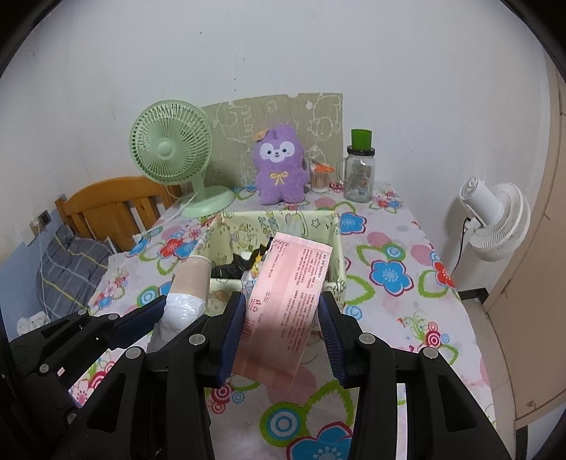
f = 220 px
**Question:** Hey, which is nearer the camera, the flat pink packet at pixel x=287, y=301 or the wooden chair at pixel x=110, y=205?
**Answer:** the flat pink packet

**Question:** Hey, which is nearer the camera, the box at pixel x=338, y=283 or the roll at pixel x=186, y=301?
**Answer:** the roll

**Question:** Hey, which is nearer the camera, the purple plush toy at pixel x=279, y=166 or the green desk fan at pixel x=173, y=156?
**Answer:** the green desk fan

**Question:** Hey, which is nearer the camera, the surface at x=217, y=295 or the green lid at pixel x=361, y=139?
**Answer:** the surface at x=217, y=295

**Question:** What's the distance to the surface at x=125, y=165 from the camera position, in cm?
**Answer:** 64.7 centimetres

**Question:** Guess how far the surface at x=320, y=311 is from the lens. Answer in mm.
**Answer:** 109 millimetres

